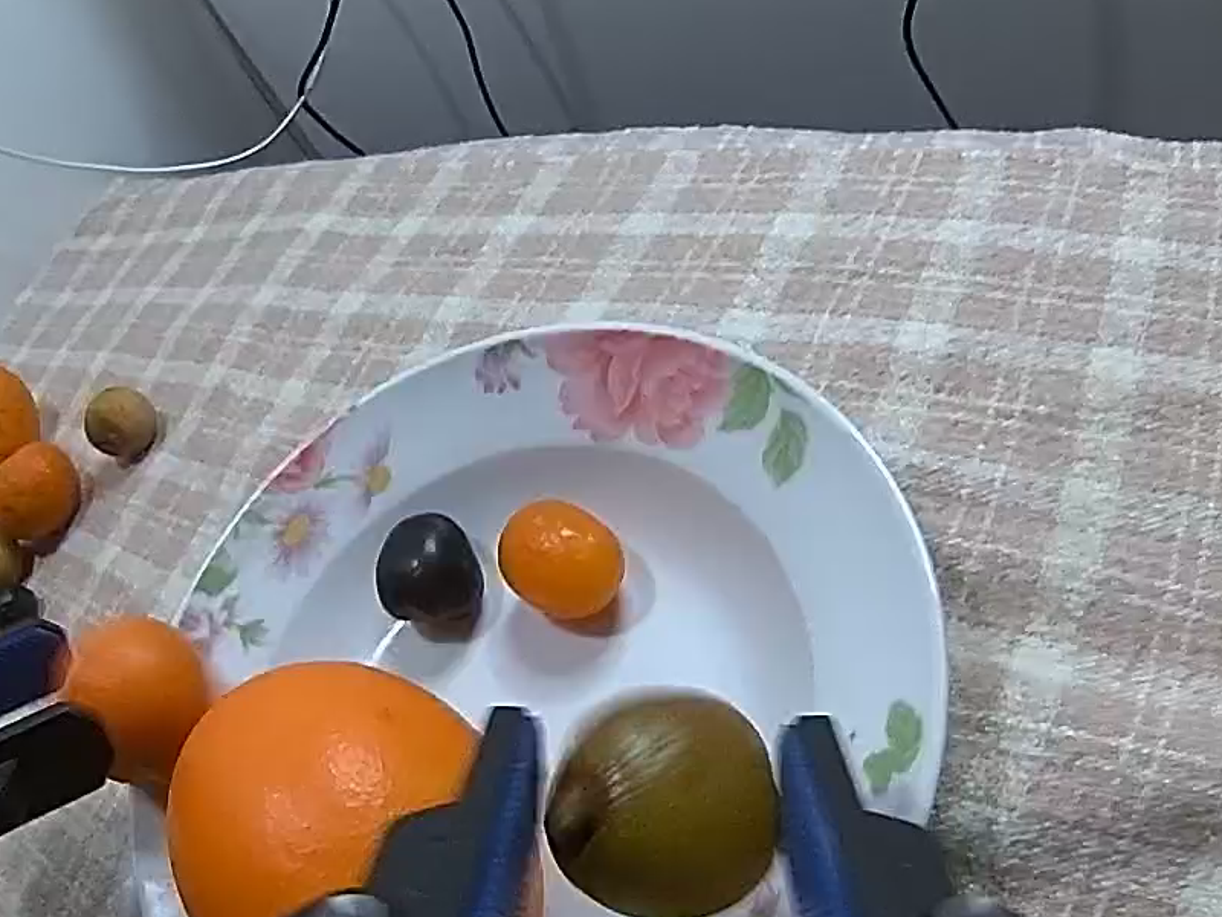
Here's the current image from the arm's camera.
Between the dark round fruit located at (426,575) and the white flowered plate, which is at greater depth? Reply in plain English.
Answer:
The dark round fruit lies farther out.
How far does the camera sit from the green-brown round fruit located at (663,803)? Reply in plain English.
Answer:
Close to 10.9 cm.
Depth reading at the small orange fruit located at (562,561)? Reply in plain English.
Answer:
Around 19.3 cm.
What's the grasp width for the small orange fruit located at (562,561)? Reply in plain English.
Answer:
Just about 2.8 cm.
